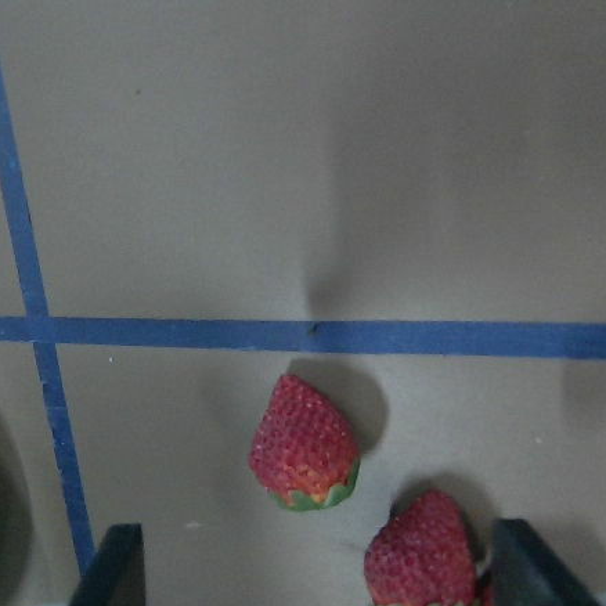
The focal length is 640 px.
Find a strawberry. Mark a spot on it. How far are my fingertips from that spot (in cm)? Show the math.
Where the fingertips would meet: pixel (315, 543), depth: about 16.0 cm
Strawberry: pixel (306, 454), depth: about 17.8 cm
Forward = object depth - fingertip depth = 17.8 - 16.0 = 1.8 cm
Right of the fingertips: about -0.1 cm
Down from the fingertips: about -1.8 cm
Straight-line distance = sqrt(forward^2 + right^2 + down^2) = sqrt(1.8^2 + (-0.1)^2 + (-1.8)^2) = 2.5 cm
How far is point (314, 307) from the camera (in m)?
0.189
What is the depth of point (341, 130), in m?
0.170
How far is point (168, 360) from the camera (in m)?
0.212
